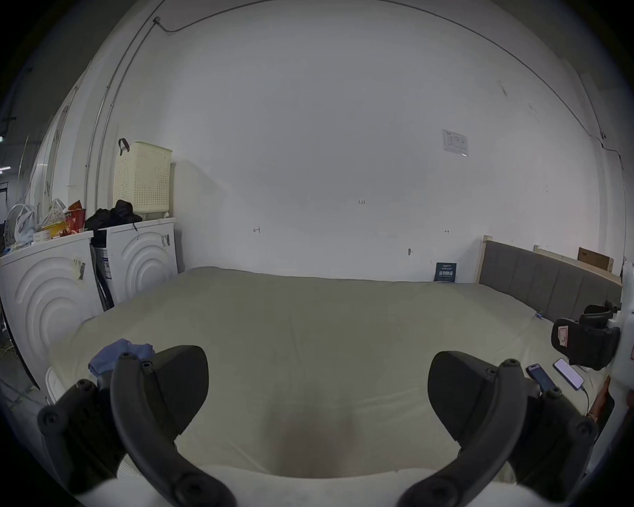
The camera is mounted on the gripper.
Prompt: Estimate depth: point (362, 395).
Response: 35.1 cm.

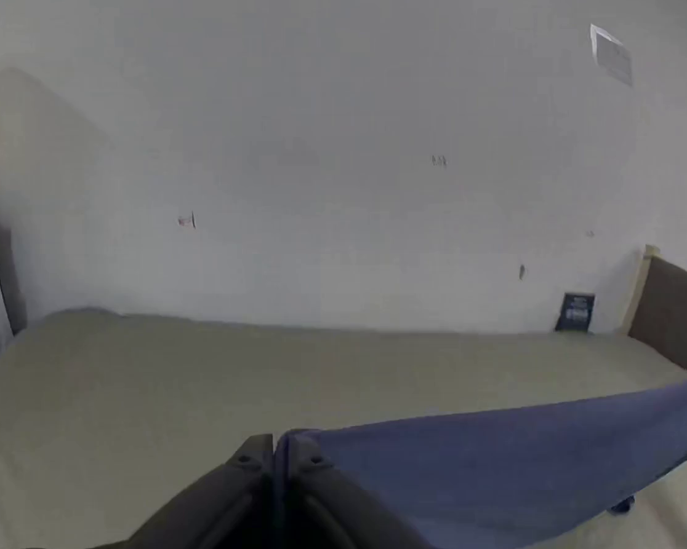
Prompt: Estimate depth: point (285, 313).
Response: 93.6 cm.

